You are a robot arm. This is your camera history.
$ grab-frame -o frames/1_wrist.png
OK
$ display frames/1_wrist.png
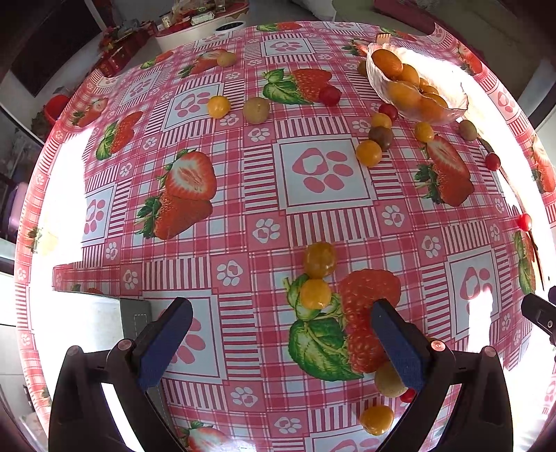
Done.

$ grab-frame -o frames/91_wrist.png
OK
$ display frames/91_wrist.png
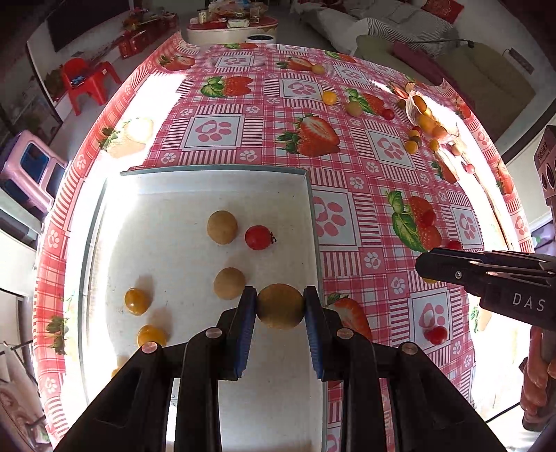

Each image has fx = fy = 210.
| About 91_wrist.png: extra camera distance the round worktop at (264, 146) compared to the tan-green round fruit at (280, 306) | 13 centimeters |
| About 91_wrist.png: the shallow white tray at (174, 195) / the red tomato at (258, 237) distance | 10 centimeters |
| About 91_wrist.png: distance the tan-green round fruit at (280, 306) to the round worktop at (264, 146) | 20 centimeters |
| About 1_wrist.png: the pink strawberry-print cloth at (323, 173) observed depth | 16 centimeters |
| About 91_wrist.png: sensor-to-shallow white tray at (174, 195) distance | 20 centimeters |
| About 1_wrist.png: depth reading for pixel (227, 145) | 18 centimeters |
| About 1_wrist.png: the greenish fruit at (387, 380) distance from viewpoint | 10 centimeters |
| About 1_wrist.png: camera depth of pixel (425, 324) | 13 centimeters |
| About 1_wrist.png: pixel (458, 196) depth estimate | 15 centimeters |
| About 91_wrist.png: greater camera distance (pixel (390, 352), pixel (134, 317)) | pixel (134, 317) |
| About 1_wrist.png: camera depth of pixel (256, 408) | 12 centimeters |
